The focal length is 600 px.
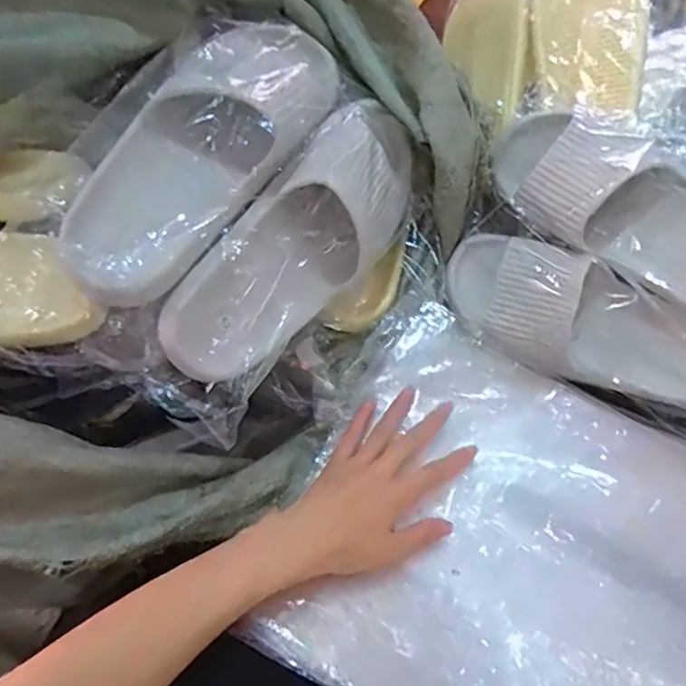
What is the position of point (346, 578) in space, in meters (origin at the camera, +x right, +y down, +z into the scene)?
(0.003, 0.172, 0.438)

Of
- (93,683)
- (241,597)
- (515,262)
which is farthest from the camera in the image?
(515,262)

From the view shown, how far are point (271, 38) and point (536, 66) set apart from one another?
273 millimetres

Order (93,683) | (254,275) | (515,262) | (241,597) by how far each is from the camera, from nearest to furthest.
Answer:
(93,683), (241,597), (254,275), (515,262)

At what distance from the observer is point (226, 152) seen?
1.437 feet

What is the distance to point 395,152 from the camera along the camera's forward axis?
538 mm

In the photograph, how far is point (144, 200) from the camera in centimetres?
44.2

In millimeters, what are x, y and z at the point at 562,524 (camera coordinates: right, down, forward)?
(184, 152, 488)

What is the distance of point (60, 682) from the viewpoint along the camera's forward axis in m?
0.338

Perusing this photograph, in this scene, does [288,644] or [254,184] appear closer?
[288,644]

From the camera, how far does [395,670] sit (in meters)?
0.420

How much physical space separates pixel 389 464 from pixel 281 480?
0.098 metres

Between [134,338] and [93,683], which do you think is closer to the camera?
[93,683]

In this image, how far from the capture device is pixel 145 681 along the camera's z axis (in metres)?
0.361

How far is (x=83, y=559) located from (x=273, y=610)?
0.500 ft

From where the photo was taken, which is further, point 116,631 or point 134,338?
point 134,338

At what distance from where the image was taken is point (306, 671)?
0.403 meters

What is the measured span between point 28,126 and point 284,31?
22.7 centimetres

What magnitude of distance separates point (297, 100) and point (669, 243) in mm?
335

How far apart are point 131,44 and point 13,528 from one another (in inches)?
15.72

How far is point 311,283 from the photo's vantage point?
47.0cm

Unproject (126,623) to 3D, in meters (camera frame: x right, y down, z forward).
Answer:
(-0.129, 0.167, 0.365)

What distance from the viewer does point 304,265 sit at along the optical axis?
451 millimetres
